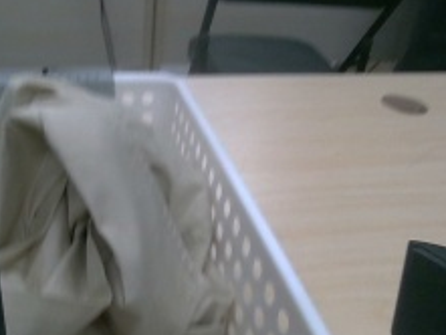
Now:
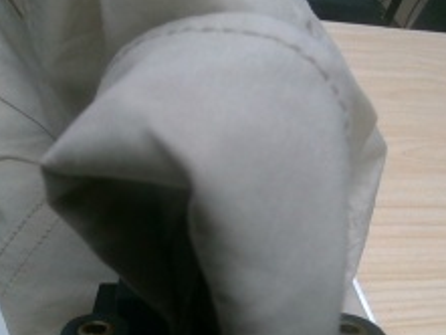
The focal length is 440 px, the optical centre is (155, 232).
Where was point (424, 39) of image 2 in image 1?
[355, 80]
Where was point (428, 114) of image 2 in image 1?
[358, 127]
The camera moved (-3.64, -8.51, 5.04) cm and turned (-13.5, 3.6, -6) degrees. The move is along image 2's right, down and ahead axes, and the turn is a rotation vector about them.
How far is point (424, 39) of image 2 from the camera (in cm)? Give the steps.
In image 1: (355, 80)
Lens distortion: small
Without the rotation = (355, 80) rotated by (13.5, -3.6, 6) degrees = (364, -18)
Shift in x = 364 - 424 = -60 px
Pixels from centre = 364 - 155 = 209 px
Depth = (focal length × move right - pixels from centre × move ahead) / shift = (440 × (-3.64) - 209 × 5.04) / (-60) = (-1601.6 - 1053.36) / (-60) = -2654.96 / (-60) = 44.2 cm
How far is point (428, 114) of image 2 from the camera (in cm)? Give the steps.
In image 1: (358, 127)
Lens distortion: small
Without the rotation = (358, 127) rotated by (13.5, -3.6, 6) degrees = (356, 36)
Shift in y = 36 - 114 = -78 px
Pixels from centre = 36 - 232 = -196 px
Depth = (focal length × move down - pixels from centre × move ahead) / shift = (440 × (-8.51) - (-196) × 5.04) / (-78) = (-3744.4 - (-987.84)) / (-78) = -2756.56 / (-78) = 35.3 cm
